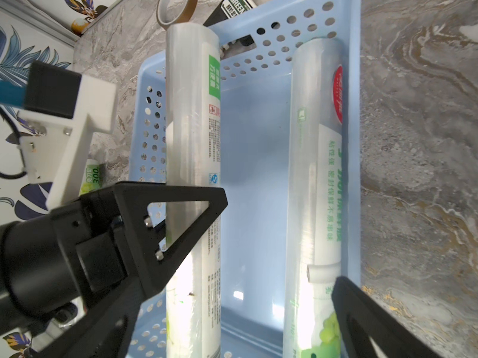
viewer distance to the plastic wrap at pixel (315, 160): 0.176 metres
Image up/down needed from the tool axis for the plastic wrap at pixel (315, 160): up
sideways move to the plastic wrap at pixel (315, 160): 0.064 metres right
